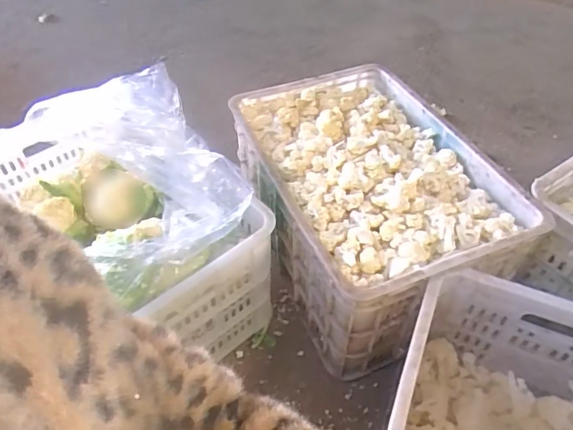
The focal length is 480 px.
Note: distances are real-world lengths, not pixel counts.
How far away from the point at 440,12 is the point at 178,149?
126.2 centimetres

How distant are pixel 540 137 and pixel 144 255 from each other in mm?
1042

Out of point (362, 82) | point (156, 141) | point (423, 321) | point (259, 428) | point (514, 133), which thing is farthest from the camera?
point (514, 133)

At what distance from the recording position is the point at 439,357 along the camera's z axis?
0.76 m

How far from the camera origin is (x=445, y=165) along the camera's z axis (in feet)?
2.74

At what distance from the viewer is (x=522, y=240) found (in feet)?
2.33

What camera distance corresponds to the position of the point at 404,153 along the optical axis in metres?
0.90

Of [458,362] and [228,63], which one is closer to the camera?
[458,362]

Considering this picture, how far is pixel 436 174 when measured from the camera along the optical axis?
0.80 meters

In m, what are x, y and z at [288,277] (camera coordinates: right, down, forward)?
(0.004, 0.121, 0.929)

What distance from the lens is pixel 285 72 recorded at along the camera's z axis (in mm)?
1563

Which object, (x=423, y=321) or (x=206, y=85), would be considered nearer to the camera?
(x=423, y=321)

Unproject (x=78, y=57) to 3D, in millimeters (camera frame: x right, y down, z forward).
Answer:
(-644, -488, 1455)

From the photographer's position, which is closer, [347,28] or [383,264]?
[383,264]

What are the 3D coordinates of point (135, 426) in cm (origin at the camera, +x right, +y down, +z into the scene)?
(-7.2, 10.0, 22.4)

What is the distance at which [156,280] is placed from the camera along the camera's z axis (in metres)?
0.64

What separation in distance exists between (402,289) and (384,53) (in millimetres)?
1045

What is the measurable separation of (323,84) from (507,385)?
63.2 centimetres

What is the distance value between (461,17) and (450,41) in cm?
12.8

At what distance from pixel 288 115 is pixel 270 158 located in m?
0.12

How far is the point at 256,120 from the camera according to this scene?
0.89m

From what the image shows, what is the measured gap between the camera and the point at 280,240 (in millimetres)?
886

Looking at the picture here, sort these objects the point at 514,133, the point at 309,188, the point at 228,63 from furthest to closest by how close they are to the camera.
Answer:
the point at 228,63, the point at 514,133, the point at 309,188
